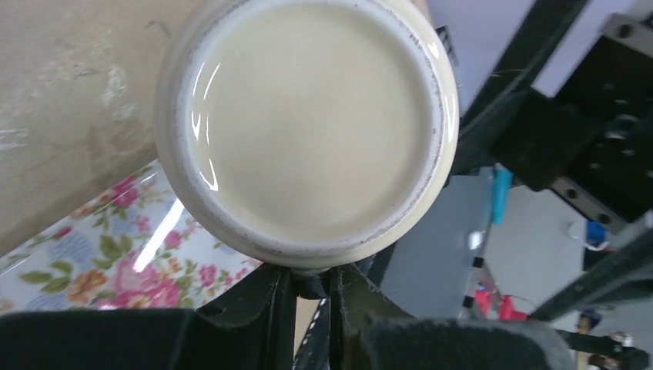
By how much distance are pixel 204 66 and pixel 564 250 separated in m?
2.82

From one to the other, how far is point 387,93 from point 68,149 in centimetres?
23.5

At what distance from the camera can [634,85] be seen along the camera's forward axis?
159 millimetres

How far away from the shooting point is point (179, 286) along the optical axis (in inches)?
11.20

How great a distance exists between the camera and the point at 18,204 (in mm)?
207

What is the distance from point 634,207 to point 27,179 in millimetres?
359

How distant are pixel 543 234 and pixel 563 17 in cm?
272.2

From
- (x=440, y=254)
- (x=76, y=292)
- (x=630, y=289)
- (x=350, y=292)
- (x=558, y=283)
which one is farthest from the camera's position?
(x=558, y=283)

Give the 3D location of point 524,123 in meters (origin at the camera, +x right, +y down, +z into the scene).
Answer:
(0.114, -0.038, 0.195)

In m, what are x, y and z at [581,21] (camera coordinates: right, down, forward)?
(0.436, -0.289, 0.572)

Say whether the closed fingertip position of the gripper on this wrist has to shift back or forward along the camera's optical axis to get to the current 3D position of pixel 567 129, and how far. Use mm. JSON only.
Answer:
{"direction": "forward", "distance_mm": 30}

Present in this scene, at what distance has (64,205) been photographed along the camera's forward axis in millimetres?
224

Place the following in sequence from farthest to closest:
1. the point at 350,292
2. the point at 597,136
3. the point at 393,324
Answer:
1. the point at 597,136
2. the point at 350,292
3. the point at 393,324

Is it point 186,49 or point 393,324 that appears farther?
point 186,49

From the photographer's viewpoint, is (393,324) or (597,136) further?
(597,136)

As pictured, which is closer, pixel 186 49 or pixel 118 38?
pixel 186 49

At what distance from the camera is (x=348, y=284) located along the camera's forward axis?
0.09 m

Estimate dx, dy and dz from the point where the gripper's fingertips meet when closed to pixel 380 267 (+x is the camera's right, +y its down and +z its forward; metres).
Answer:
(0.085, 0.103, 0.379)

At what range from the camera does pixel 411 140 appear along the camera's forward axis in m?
0.10

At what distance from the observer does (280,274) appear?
9.8 cm

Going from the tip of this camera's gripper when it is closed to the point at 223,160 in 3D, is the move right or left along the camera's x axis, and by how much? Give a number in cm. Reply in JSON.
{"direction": "left", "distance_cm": 2.3}

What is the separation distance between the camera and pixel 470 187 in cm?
83.9

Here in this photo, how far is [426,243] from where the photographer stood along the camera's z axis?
25.76 inches

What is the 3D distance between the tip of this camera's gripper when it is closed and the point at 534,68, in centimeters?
14.1

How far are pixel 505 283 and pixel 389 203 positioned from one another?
267.2 centimetres

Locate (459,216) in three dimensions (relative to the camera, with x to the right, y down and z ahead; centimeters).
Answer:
(30.2, 6.7, 78.2)

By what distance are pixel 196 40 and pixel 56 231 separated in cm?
20.3
